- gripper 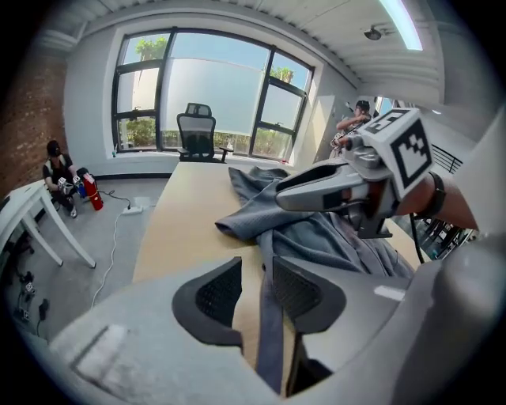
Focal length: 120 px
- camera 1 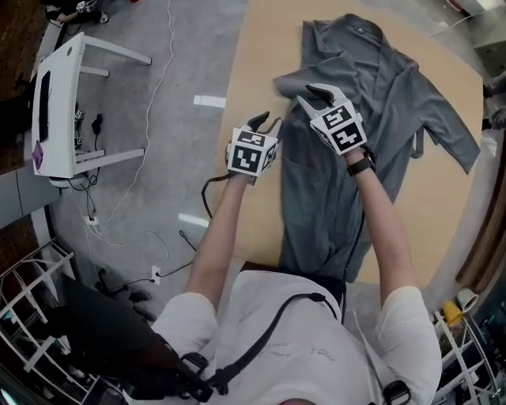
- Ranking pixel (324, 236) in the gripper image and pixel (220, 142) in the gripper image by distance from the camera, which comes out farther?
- Pixel (220, 142) in the gripper image.
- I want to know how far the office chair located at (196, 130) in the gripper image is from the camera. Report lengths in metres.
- 1.28 m.
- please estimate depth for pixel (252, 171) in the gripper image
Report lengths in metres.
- 0.45 m.
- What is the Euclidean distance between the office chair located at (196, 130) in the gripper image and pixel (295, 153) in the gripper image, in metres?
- 1.86 m.
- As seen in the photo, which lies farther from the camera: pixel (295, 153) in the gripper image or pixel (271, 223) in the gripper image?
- Pixel (295, 153) in the gripper image.
